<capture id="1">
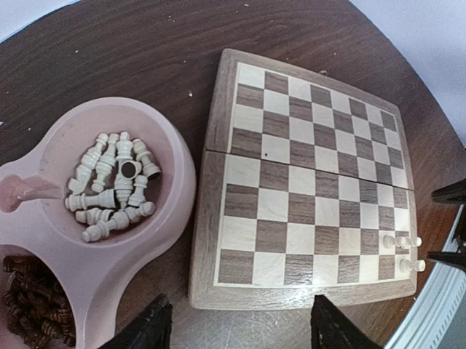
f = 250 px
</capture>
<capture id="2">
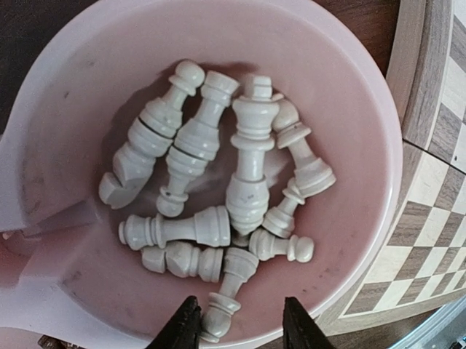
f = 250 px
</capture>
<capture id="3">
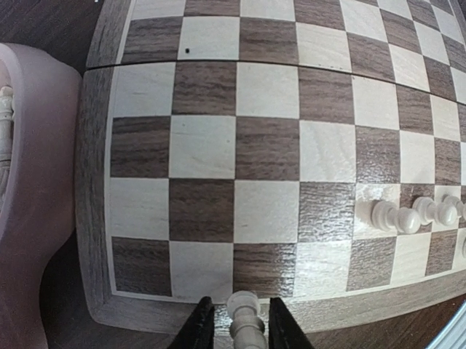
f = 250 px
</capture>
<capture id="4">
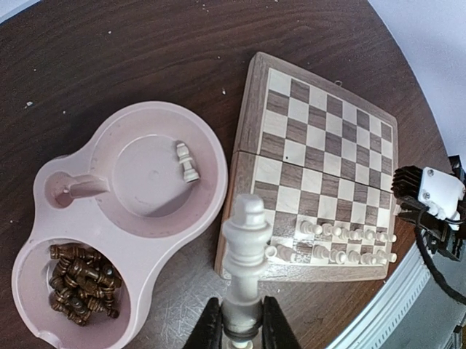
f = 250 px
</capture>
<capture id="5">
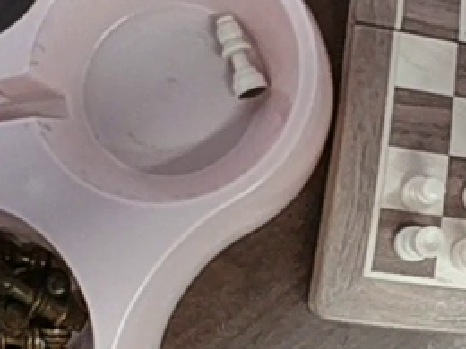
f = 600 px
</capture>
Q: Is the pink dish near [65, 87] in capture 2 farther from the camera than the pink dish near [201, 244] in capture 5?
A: No
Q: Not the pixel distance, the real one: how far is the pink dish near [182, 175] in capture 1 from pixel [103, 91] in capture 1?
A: Roughly 16.0 centimeters
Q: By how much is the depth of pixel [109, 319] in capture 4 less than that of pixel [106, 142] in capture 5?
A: 7.9 centimeters
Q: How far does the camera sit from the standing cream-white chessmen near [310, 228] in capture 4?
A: Roughly 29.3 centimeters
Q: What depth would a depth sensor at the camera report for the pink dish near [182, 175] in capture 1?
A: Roughly 19.0 centimeters
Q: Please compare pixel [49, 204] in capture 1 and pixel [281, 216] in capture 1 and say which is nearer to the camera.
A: Pixel [49, 204] in capture 1
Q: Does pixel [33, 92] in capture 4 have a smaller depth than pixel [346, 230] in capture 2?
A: No
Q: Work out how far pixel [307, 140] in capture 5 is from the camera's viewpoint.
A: Roughly 26.4 centimeters
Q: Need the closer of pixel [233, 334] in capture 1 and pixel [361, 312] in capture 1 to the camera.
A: Pixel [233, 334] in capture 1
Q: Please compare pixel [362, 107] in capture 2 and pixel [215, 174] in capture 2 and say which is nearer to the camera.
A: Pixel [362, 107] in capture 2
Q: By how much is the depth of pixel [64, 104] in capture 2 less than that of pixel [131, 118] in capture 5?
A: 24.2 centimeters
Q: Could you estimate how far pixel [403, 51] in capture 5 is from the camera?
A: Roughly 28.4 centimeters
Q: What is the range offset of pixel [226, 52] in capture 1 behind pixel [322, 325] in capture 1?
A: Roughly 19.2 centimeters
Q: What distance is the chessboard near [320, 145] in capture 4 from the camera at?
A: Roughly 31.0 centimeters
